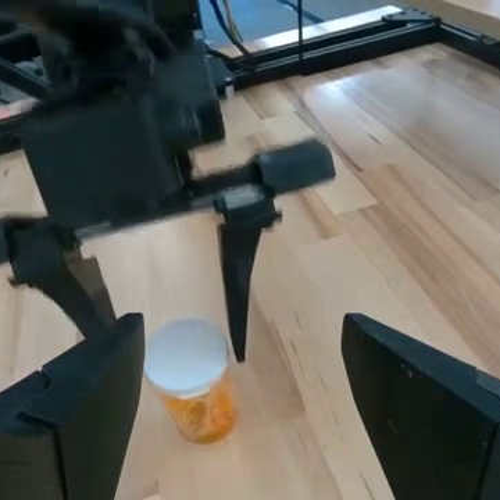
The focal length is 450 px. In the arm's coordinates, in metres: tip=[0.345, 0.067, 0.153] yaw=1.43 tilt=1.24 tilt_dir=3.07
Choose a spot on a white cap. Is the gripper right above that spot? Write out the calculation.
White cap: at (186, 359)
Spot straight below the gripper: below the image
Offset right in the image: about -0.040 m
Offset up in the image: about 0.069 m
Image right, in the arm's axes = (cos(yaw), sin(yaw)) = (cos(1.43), sin(1.43)) = (0.140, 0.990)
Image up, in the arm's axes = (-sin(yaw), cos(yaw)) = (-0.990, 0.140)
Move = offset right * image right + offset up * image up = -0.040 * (0.140, 0.990) + 0.069 * (-0.990, 0.140) = (-0.074, -0.030) m
Goal = tip + move = (0.345, 0.067) + (-0.074, -0.030) = (0.271, 0.037) m
Distance to move = sqrt((-0.074)^2 + (-0.030)^2) = 0.080 m
Lined up (within 0.02 m)? 0.080 >= 0.02, so no
